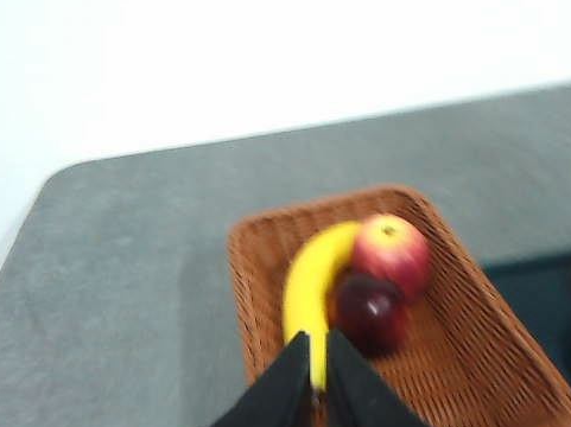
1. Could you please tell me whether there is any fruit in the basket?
Yes, there is.
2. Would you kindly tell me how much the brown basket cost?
I'm sorry, but the photo can't show what the basket cost.
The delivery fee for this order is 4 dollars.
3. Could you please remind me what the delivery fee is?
4 dollars.
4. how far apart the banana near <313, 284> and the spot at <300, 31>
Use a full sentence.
Going straight from the banana near <313, 284> to the spot at <300, 31> covers 0.413 metres.
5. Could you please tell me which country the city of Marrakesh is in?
Morocco.
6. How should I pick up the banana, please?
Gently, without squeezing it.
